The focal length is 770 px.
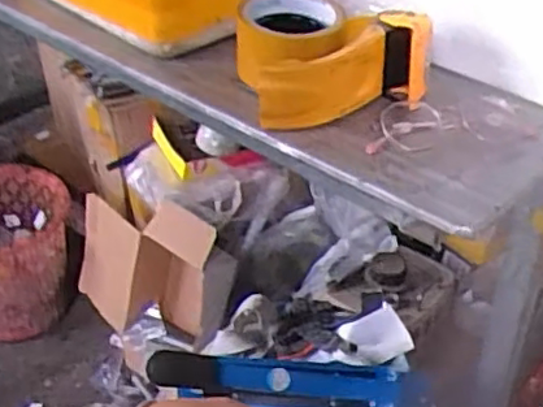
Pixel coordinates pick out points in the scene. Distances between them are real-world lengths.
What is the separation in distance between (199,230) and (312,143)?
2.072ft

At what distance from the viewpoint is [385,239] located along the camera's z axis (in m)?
1.290

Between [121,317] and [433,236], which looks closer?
[433,236]

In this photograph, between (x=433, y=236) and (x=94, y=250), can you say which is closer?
(x=433, y=236)

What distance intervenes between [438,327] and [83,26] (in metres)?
0.730

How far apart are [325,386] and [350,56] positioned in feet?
1.206

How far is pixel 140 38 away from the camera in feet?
2.369

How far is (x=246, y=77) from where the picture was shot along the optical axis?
0.691 m

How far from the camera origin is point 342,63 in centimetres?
60.9

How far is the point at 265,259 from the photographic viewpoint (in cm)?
133.6

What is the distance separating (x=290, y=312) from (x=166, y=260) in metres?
0.334

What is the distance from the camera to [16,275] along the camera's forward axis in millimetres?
1411

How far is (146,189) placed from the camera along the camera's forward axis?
136.1 cm

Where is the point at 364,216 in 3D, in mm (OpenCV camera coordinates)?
(162, 23, 1338)

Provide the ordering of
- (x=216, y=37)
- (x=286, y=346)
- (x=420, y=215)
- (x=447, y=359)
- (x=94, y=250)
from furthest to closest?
(x=94, y=250), (x=447, y=359), (x=286, y=346), (x=216, y=37), (x=420, y=215)

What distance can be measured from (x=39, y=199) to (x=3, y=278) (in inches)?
6.94

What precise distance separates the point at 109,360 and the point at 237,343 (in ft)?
1.708

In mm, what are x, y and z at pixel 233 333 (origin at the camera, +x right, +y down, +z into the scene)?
(-49, 166, 978)

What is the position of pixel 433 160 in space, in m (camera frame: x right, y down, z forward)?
(0.125, -0.033, 0.591)

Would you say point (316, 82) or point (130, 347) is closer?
point (316, 82)

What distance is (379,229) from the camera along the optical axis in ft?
4.343

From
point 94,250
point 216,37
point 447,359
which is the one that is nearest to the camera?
point 216,37

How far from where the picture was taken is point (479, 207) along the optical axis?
0.535 metres
